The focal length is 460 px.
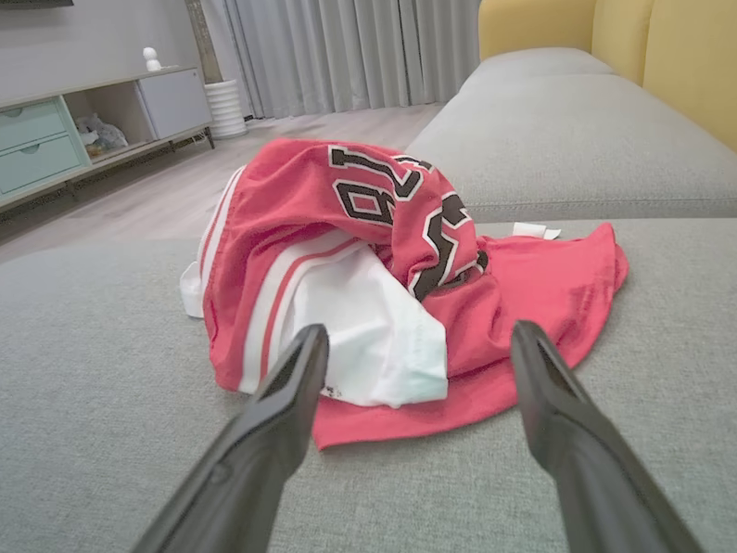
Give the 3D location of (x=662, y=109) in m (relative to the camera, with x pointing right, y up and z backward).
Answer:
(0.576, 0.330, -0.853)

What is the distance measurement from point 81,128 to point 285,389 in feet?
9.594

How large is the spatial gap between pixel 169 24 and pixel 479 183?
10.857ft

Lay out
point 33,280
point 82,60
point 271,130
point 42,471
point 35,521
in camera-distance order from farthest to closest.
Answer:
point 271,130, point 82,60, point 33,280, point 42,471, point 35,521

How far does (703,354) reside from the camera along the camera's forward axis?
0.707ft

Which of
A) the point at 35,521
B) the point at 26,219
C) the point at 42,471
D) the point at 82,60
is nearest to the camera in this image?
the point at 35,521

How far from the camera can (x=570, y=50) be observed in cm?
216.9

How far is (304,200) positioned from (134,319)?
18.9cm

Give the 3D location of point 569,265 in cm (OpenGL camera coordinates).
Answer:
(13.0, 0.7, -28.5)

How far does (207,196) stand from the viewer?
2138 millimetres

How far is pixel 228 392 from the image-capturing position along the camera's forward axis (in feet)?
0.843

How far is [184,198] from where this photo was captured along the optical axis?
85.16 inches

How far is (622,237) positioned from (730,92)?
597 millimetres

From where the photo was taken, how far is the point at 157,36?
3.089 meters

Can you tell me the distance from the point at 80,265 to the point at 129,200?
78.38 inches

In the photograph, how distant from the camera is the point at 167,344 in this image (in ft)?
1.020

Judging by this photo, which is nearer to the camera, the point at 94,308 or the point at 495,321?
the point at 495,321

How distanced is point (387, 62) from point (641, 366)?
3724 mm

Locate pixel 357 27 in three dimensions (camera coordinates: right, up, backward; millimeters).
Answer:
(-76, 1853, -3506)

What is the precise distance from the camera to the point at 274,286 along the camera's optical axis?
0.757 feet

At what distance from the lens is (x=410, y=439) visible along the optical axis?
0.203 meters

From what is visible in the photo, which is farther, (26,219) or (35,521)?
(26,219)

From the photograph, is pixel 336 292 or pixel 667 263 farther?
pixel 667 263
